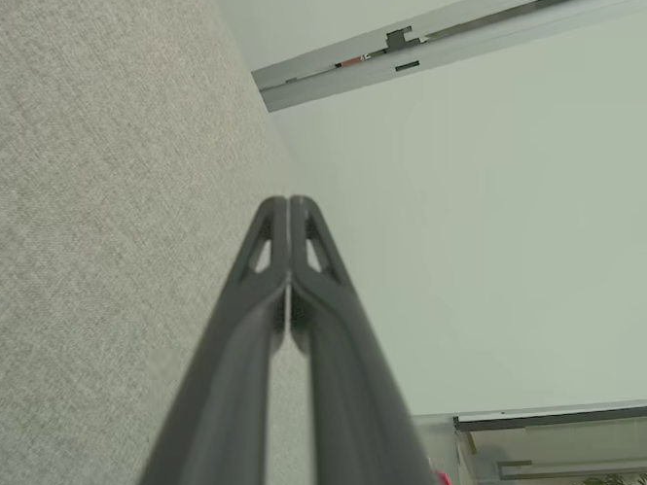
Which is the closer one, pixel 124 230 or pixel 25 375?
pixel 25 375

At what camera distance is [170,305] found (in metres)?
0.21

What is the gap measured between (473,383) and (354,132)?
65.0cm

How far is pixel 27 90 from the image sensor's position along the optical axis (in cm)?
15.6

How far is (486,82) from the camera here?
667mm

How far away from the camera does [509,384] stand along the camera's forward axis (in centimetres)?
108.2

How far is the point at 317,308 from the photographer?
7.7 centimetres

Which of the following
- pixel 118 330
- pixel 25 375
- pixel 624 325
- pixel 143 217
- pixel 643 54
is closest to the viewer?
pixel 25 375

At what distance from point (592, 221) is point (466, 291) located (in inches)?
9.40

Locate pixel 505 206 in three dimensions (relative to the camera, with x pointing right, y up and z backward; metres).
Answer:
(0.292, 0.060, -0.794)

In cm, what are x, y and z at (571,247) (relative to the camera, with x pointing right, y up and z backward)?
(40.8, -0.5, -82.9)

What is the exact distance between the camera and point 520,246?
0.84 meters

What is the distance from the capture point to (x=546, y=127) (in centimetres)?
70.5

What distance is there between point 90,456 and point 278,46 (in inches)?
23.97

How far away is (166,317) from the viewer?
0.697 ft

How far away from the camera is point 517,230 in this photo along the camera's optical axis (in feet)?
2.69

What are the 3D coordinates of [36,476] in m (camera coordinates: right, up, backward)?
(-0.090, -0.074, -0.147)

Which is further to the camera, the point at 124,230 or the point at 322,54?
the point at 322,54

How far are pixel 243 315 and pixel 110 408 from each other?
0.441 ft

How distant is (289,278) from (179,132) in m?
0.19

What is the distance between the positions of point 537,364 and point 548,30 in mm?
680

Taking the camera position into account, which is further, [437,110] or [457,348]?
[457,348]

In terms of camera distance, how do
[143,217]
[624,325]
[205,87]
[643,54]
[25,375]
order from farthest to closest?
[624,325] > [643,54] > [205,87] > [143,217] > [25,375]
